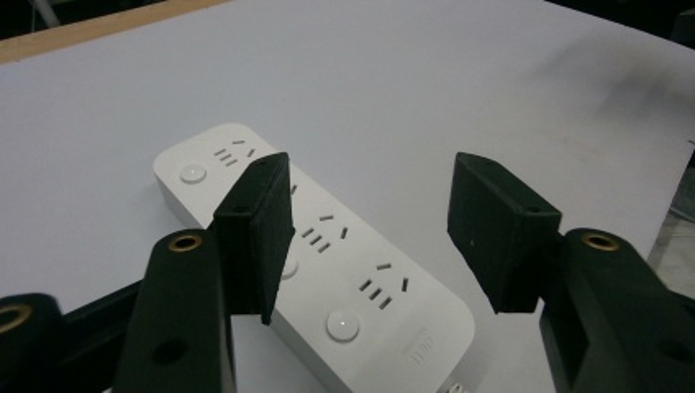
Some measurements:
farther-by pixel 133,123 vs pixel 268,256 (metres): 0.203
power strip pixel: 317,264
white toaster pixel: Not in view
